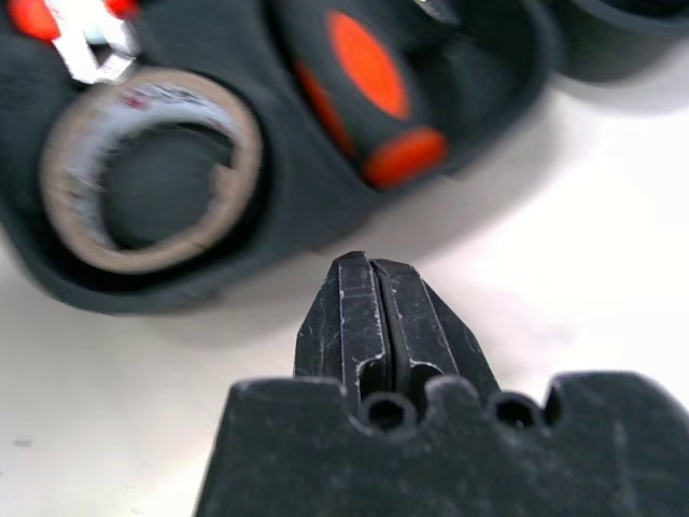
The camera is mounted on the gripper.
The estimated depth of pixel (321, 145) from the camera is 4.3 inches.
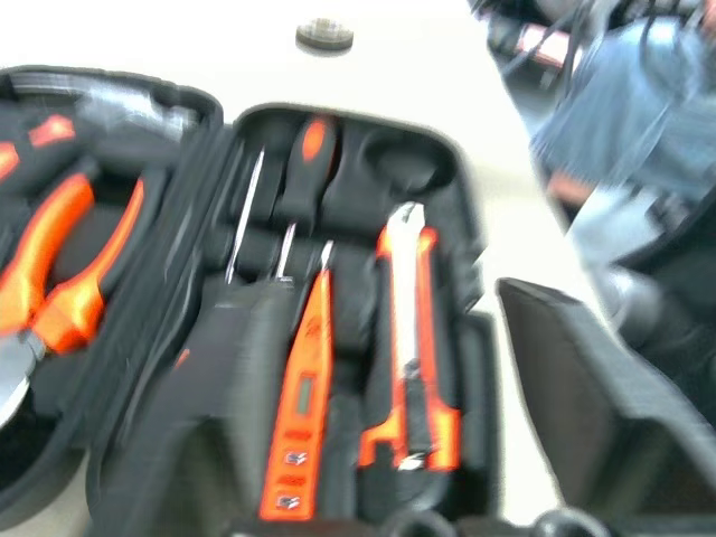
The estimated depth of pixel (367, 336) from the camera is 7.4 inches.
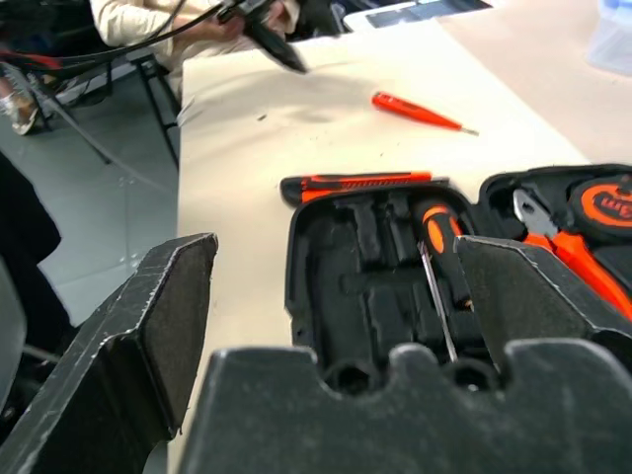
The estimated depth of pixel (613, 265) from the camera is 9.8 inches.
